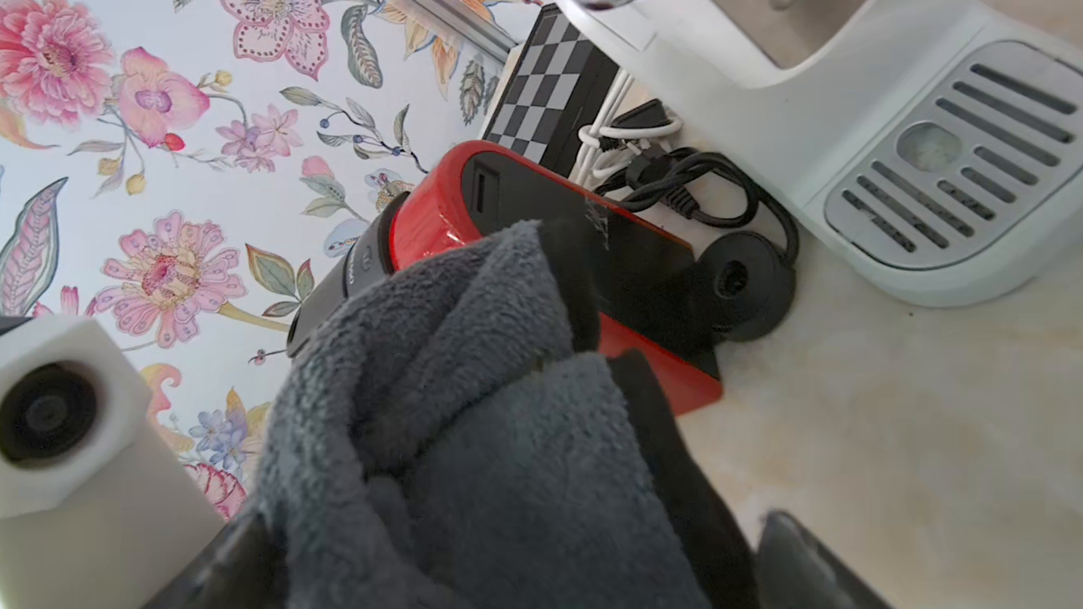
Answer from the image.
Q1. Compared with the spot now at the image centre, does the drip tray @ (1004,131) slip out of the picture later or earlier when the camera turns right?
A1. Later

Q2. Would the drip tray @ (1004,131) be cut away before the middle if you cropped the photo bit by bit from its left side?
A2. No

